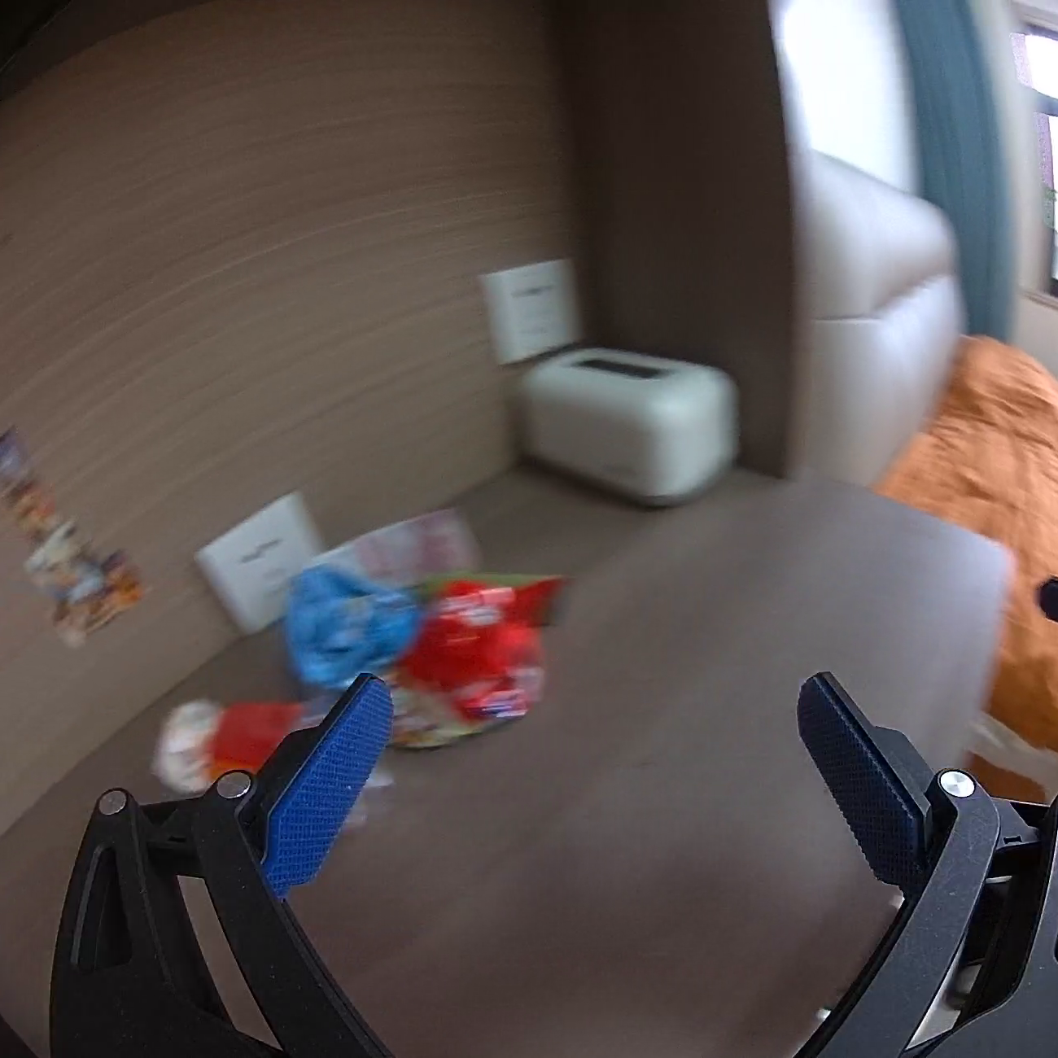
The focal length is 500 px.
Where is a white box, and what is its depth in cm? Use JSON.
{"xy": [629, 422], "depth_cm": 36.4}
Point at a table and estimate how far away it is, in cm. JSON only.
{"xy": [671, 732], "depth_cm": 24.5}
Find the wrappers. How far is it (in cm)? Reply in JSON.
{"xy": [426, 651], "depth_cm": 24.5}
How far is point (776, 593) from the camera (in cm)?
31.3
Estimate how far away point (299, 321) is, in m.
0.281
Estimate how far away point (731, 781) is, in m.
0.217
